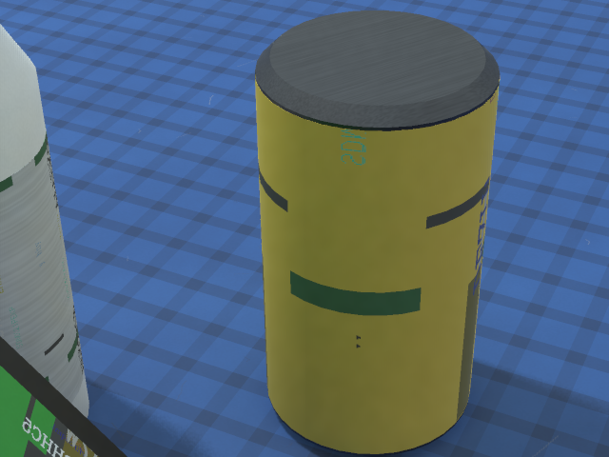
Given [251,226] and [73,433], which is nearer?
[73,433]

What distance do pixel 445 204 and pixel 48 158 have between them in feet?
0.36

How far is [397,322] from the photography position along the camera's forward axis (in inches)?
12.48

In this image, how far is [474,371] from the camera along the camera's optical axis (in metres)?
0.38

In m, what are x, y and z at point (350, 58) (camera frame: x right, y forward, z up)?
(0.012, 0.304, 0.045)

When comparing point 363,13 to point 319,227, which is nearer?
point 319,227

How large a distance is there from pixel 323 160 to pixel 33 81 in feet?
0.26

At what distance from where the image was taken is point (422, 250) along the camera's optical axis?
30.5 cm

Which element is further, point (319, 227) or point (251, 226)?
point (251, 226)

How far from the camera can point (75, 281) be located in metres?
0.43

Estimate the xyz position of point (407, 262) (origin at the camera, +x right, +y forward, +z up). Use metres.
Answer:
(0.028, 0.306, -0.009)

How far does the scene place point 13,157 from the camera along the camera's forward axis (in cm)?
29.5

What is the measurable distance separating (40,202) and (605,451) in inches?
7.34

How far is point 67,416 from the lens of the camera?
0.29 metres

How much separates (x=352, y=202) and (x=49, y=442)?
97 millimetres

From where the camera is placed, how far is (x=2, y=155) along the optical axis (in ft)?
0.95

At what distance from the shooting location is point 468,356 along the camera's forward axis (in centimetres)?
34.7
